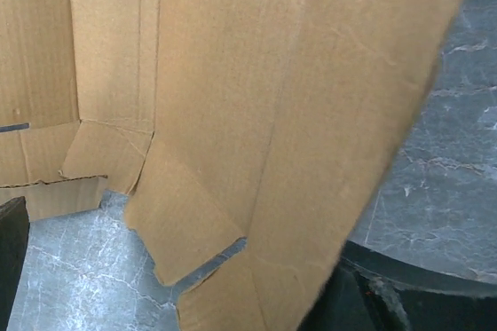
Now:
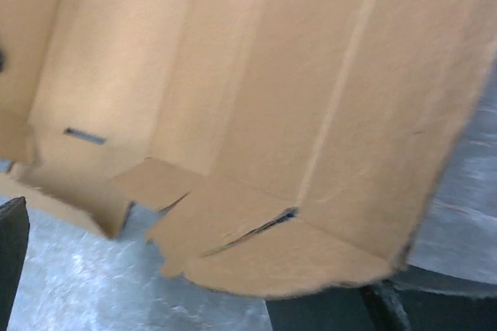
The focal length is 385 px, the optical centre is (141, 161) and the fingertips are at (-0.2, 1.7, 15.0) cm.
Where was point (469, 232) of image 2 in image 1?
[489, 193]
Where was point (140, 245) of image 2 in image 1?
[121, 239]
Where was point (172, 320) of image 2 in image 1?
[162, 319]
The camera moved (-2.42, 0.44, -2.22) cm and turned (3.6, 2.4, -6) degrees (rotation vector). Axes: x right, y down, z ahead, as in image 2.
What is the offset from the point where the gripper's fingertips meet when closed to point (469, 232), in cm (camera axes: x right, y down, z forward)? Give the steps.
Match in image 1: (489, 193)
Lens distortion: small
Without the rotation = (489, 193) rotated by (-3.6, -2.4, 6) degrees = (458, 250)
Shift in y = 250 - 232 = 18 px
Pixels from centre = 250 - 161 = 89 px
Depth = (focal length × move down - pixels from centre × move ahead) / shift = (385 × 0.44 - 89 × (-2.22)) / 18 = (169.4 - (-197.58)) / 18 = 366.98 / 18 = 20.4 cm
Right of the camera ≈ 17.6 cm
Down from the camera ≈ 3.8 cm
From the fingertips = (right, down, depth) - fingertips = (17.6, 3.8, 20.4) - (-0.2, 1.7, 15.0) = (17.8, 2.1, 5.4) cm
Would closing now pinch that exact spot? no
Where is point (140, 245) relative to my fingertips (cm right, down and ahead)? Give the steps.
Match in image 1: (121, 239)
Lens distortion: small
Without the rotation = (121, 239) rotated by (-3.6, -2.4, 6) degrees = (95, 261)
Shift in x = 95 - 140 = -45 px
Pixels from centre = 95 - 141 = -46 px
Depth = (focal length × move right - pixels from centre × move ahead) / shift = (385 × (-2.42) - (-46) × (-2.22)) / (-45) = (-931.7 - 102.12) / (-45) = -1033.82 / (-45) = 23.0 cm
Right of the camera = (x - centre x) × depth / focal length = (140 - 141) × 23.0 / 385 = -0.1 cm
Down from the camera = (y - centre y) × depth / focal length = (245 - 161) × 23.0 / 385 = 5.0 cm
From the fingertips = (right, down, depth) - fingertips = (-0.1, 5.0, 23.0) - (-0.2, 1.7, 15.0) = (0.1, 3.3, 8.0) cm
Would closing now pinch that exact spot? no
